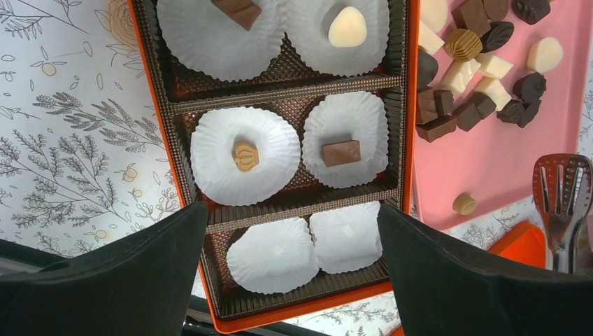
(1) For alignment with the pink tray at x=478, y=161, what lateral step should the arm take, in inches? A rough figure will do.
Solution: The left-right offset of the pink tray at x=478, y=161 with respect to the end effector is 9 inches right.
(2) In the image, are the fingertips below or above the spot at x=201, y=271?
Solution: The fingertips appear above the spot at x=201, y=271 in the image.
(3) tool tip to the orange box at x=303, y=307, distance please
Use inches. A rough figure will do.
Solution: From the end effector fingertips to the orange box at x=303, y=307 it is 8 inches.
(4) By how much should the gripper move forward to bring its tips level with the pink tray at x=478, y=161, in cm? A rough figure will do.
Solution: The approach depth from the fingertips to the pink tray at x=478, y=161 is about 15 centimetres.
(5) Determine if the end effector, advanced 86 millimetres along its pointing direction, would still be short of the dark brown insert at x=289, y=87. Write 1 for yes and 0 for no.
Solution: 1
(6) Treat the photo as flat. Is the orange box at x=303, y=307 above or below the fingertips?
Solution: In the photo, the orange box at x=303, y=307 is below the fingertips.
